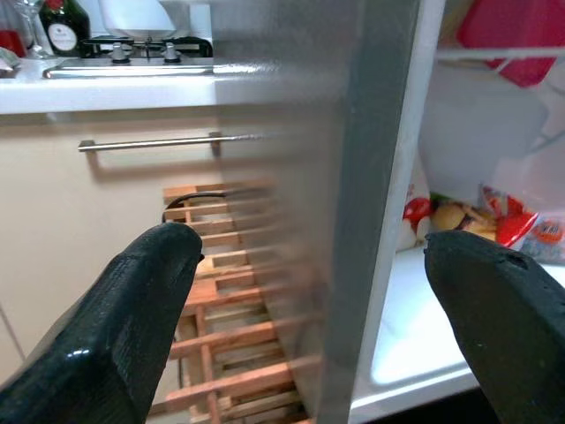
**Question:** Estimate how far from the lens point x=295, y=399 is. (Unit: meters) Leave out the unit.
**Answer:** 0.306

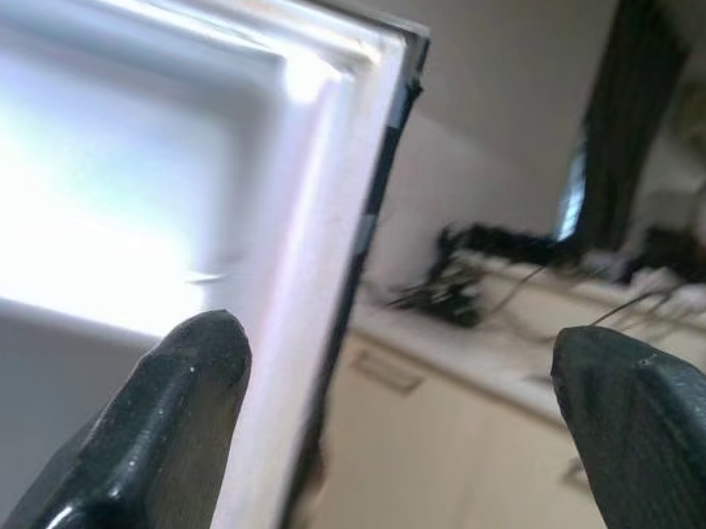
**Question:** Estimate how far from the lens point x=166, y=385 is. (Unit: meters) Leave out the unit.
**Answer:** 0.069

